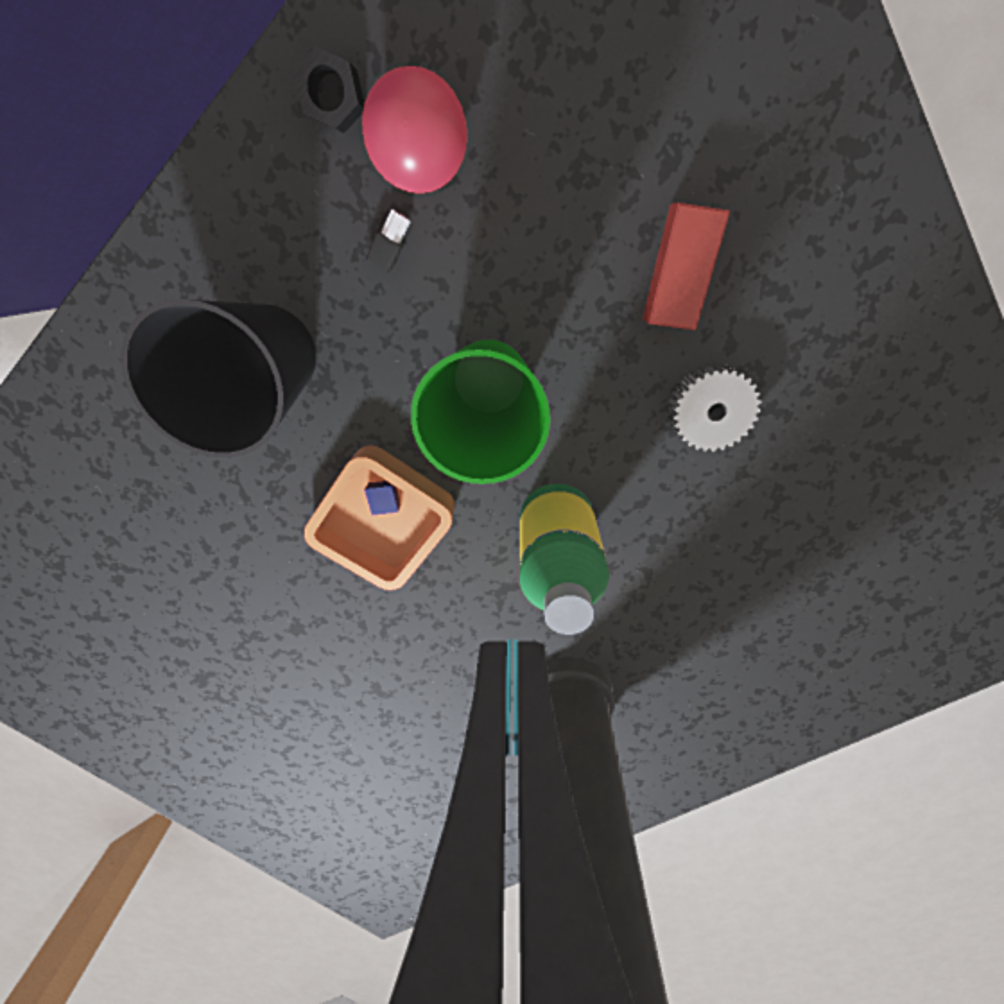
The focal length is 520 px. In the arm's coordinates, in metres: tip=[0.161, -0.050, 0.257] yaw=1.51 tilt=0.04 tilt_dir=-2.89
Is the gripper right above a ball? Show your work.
Ball: at (415, 129)
Spot straight below the gripper: (517, 371)
Error right in the image ≈ -0.052 m
Error up in the image ≈ 0.134 m
Image right, in the arm's axes = (cos(yaw), sin(yaw)) = (cos(1.51), sin(1.51)) = (0.061, 0.998)
Image up, in the arm's axes = (-sin(yaw), cos(yaw)) = (-0.998, 0.061)
Move = error right · image right + error up · image up = -0.052 · (0.061, 0.998) + 0.134 · (-0.998, 0.061) = (-0.137, -0.044) m
Target = tip + move = (0.161, -0.050) + (-0.137, -0.044) = (0.024, -0.094) m
Distance to move = √((-0.137)² + (-0.044)²) = 0.144 m
Lined up (within 0.02 m)? 0.144 ≥ 0.02, so no
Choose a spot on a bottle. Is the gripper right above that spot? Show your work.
Bottle: at (562, 556)
Spot straight below the gripper: (517, 371)
Error right in the image ≈ 0.029 m
Error up in the image ≈ -0.096 m
Image right, in the arm's axes = (cos(yaw), sin(yaw)) = (cos(1.51), sin(1.51)) = (0.061, 0.998)
Image up, in the arm's axes = (-sin(yaw), cos(yaw)) = (-0.998, 0.061)
Move = error right · image right + error up · image up = 0.029 · (0.061, 0.998) + (-0.096) · (-0.998, 0.061) = (0.098, 0.023) m
Target = tip + move = (0.161, -0.050) + (0.098, 0.023) = (0.259, -0.027) m
Distance to move = √(0.098² + 0.023²) = 0.101 m
Lined up (within 0.02 m)? 0.101 ≥ 0.02, so no
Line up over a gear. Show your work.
Gear: at (723, 416)
Spot straight below the gripper: (517, 371)
Error right in the image ≈ 0.145 m
Error up in the image ≈ -0.028 m
Image right, in the arm's axes = (cos(yaw), sin(yaw)) = (cos(1.51), sin(1.51)) = (0.061, 0.998)
Image up, in the arm's axes = (-sin(yaw), cos(yaw)) = (-0.998, 0.061)
Move = error right · image right + error up · image up = 0.145 · (0.061, 0.998) + (-0.028) · (-0.998, 0.061) = (0.037, 0.143) m
Target = tip + move = (0.161, -0.050) + (0.037, 0.143) = (0.198, 0.093) m
Distance to move = √(0.037² + 0.143²) = 0.148 m
Lined up before moving (within 0.02 m)? 0.148 ≥ 0.02, so no
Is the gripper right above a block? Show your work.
Block: at (683, 264)
Spot straight below the gripper: (517, 371)
Error right in the image ≈ 0.102 m
Error up in the image ≈ 0.069 m
Image right, in the arm's axes = (cos(yaw), sin(yaw)) = (cos(1.51), sin(1.51)) = (0.061, 0.998)
Image up, in the arm's axes = (-sin(yaw), cos(yaw)) = (-0.998, 0.061)
Move = error right · image right + error up · image up = 0.102 · (0.061, 0.998) + 0.069 · (-0.998, 0.061) = (-0.063, 0.106) m
Target = tip + move = (0.161, -0.050) + (-0.063, 0.106) = (0.098, 0.056) m
Distance to move = √((-0.063)² + 0.106²) = 0.123 m
Lined up (within 0.02 m)? 0.123 ≥ 0.02, so no
